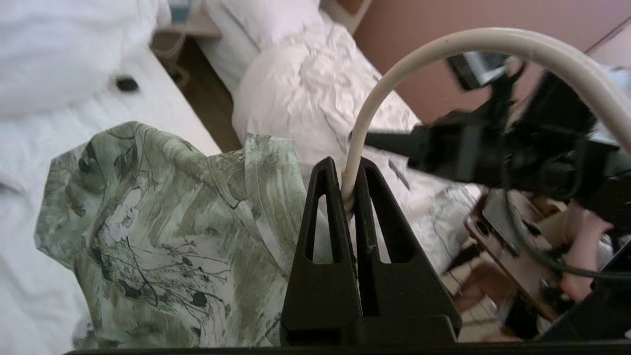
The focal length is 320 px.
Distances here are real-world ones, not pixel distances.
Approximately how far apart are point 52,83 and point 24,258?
449 millimetres

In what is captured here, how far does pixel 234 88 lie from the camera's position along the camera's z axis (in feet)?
5.47

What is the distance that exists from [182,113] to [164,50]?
0.65 m

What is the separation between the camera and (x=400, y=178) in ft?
4.71

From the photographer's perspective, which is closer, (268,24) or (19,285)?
(19,285)

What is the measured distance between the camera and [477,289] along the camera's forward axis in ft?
4.86

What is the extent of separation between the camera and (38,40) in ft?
2.37

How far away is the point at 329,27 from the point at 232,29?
56.1cm

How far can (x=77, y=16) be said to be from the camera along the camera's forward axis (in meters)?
0.78

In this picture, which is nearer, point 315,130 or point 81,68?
point 81,68

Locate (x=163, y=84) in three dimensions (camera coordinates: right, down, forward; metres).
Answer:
(-0.525, -0.345, 1.110)

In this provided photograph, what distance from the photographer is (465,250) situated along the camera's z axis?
1520 mm

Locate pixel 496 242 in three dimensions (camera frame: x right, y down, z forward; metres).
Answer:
(0.749, 0.244, 1.309)

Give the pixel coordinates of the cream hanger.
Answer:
(473, 41)

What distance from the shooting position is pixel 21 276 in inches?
23.83

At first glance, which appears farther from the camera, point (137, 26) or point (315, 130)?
point (315, 130)

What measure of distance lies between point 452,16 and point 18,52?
2225mm

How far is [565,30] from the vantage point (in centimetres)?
180.7
